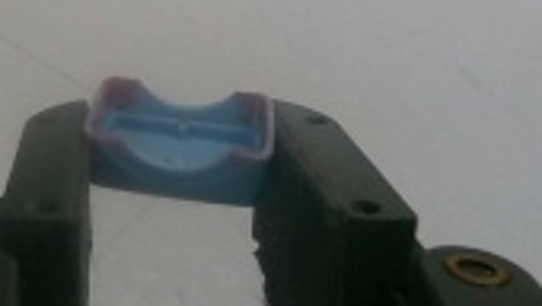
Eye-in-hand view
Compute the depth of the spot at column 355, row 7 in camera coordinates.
9.9 inches
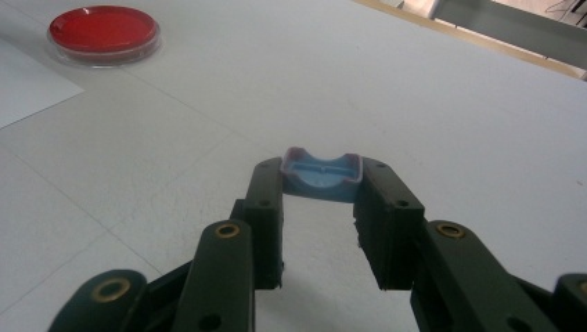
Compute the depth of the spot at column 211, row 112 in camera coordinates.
8.2 inches
